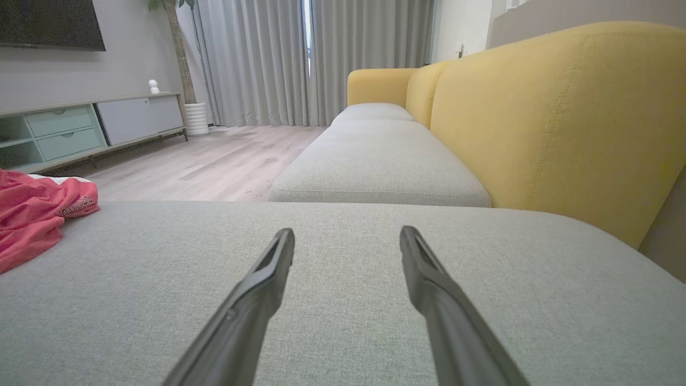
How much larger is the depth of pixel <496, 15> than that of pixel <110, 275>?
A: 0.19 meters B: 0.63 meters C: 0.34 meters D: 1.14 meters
D: 1.14 meters
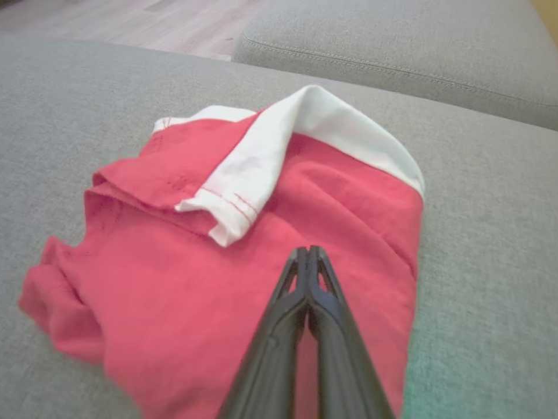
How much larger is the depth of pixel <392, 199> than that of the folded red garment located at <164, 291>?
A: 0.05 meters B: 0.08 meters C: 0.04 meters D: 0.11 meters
C: 0.04 meters
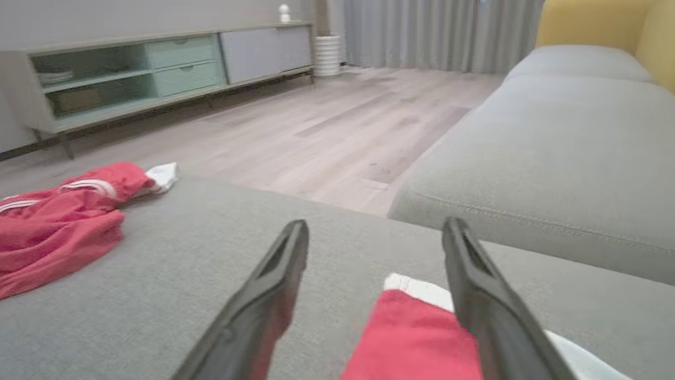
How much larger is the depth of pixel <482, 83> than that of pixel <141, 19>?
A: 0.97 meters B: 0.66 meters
B: 0.66 meters
